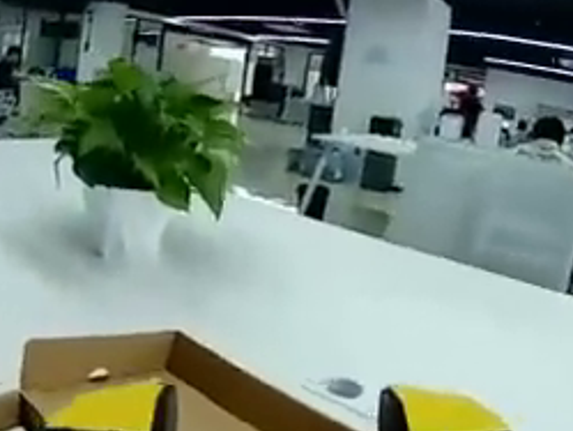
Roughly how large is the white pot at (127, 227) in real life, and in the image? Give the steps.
Real size ~ 12.4 cm
Edge pixels: (90, 222), (164, 227)
Size in pixels = sqrt((164 - 90)**2 + (227 - 222)**2) = 74 px
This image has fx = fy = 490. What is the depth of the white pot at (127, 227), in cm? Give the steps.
Depth = focal length * real size / size in pixels = 490 * 12.4 / 74 = 82.1 cm
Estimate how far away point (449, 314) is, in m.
0.72
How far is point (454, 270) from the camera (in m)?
0.93
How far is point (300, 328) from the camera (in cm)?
63.7
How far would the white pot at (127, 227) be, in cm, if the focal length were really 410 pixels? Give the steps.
Depth = focal length * real size / size in pixels = 410 * 12.4 / 74 = 68.7 cm
